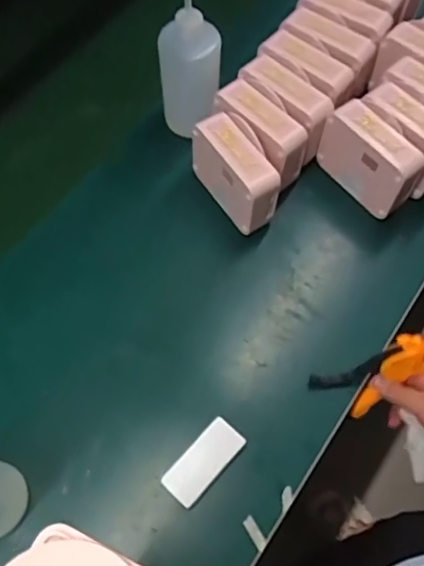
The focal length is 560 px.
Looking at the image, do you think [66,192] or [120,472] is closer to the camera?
[120,472]

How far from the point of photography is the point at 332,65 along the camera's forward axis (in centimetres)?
69.6

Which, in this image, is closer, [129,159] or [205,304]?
[205,304]

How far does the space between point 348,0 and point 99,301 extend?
513 mm

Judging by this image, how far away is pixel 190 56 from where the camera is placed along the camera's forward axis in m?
0.646

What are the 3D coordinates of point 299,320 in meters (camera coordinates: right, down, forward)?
(0.103, 0.044, 0.658)

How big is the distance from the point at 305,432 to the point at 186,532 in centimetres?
16.7

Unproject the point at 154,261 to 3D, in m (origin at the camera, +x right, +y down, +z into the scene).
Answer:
(-0.072, -0.026, 0.702)

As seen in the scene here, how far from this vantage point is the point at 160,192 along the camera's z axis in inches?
29.36

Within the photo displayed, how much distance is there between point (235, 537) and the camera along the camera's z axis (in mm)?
560

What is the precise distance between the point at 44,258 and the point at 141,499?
1.062 feet

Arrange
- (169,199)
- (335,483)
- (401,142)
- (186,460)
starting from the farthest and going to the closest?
(335,483) > (169,199) > (401,142) > (186,460)

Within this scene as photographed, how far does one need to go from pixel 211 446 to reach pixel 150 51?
1.651 feet

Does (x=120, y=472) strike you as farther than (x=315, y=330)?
No

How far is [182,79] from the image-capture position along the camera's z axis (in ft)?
2.188

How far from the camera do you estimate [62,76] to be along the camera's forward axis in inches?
31.50

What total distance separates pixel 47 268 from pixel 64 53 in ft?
1.066

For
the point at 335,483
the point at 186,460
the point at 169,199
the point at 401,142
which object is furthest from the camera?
the point at 335,483

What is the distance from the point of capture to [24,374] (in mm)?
654

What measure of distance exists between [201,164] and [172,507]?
1.313ft

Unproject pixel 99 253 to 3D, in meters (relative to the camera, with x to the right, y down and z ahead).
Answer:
(-0.144, -0.038, 0.717)

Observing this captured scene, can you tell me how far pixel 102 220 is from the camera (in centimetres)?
74.1

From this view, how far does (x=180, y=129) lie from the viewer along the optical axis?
75.3cm
